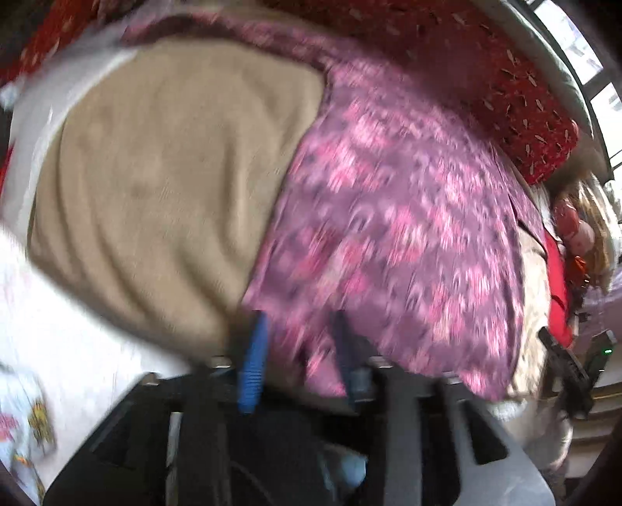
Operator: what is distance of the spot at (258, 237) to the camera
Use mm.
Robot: Approximately 129 millimetres
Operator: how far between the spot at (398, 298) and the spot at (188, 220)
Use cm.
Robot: Approximately 13.4 centimetres
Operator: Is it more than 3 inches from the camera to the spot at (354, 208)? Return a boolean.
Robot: True
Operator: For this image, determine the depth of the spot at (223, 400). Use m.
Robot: Approximately 0.060 metres
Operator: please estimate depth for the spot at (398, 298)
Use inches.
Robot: Approximately 5.6 inches
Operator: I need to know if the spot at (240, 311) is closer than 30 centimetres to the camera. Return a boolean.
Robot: True
